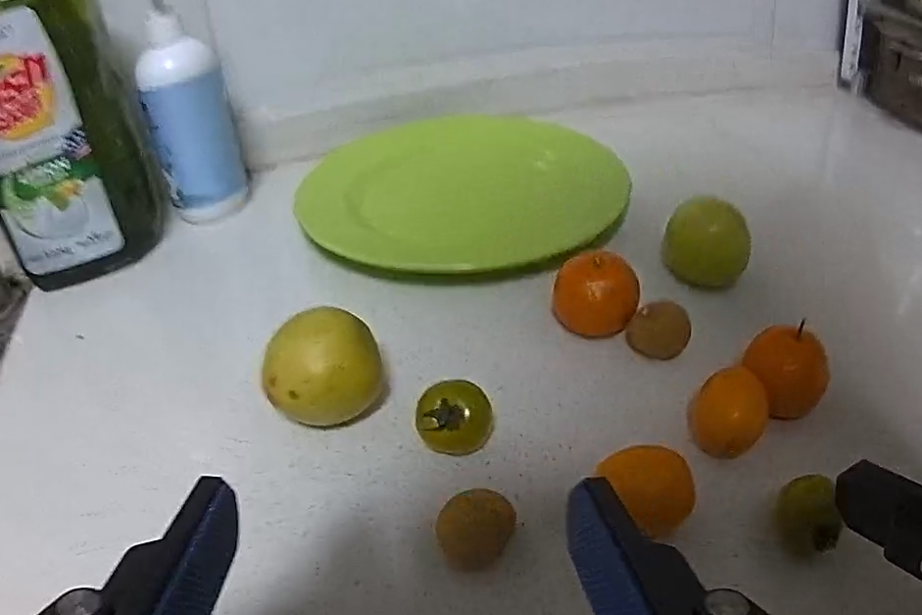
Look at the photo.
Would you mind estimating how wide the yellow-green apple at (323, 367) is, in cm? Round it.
~5 cm.

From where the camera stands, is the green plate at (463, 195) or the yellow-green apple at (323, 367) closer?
The yellow-green apple.

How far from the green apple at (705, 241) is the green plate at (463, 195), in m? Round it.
~0.17 m.

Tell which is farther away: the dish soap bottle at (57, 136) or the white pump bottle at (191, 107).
The white pump bottle.

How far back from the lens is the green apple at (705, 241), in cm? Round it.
~28 cm.

